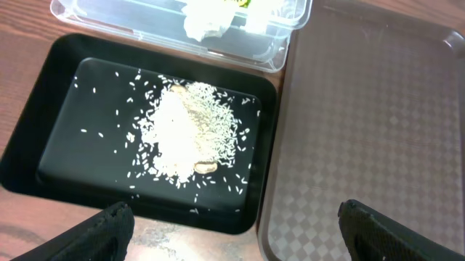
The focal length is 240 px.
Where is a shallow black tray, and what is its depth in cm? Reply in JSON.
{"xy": [25, 180], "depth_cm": 25.7}
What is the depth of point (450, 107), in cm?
36.1
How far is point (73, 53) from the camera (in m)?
0.29
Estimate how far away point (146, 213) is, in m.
0.27
